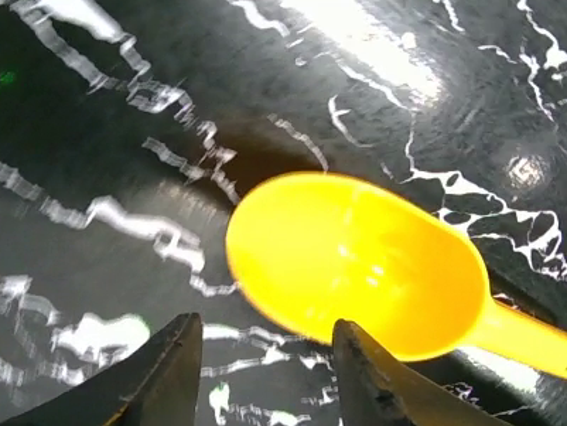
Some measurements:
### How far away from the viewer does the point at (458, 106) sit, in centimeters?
24.0 cm

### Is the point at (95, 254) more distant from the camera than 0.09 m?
Yes

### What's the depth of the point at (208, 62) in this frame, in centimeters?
20.5 cm

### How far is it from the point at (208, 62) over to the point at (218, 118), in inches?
0.8 in

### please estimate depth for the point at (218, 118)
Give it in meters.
0.213 m

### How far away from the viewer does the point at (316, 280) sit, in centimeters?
23.5 cm

